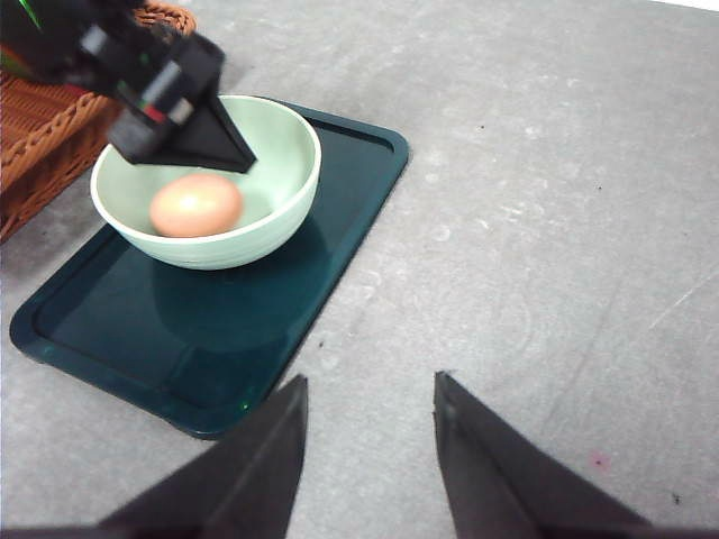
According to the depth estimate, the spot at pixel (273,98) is 0.45 m from the camera.
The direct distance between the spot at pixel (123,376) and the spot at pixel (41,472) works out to 0.06 m.
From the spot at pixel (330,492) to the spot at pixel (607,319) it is 0.19 m.
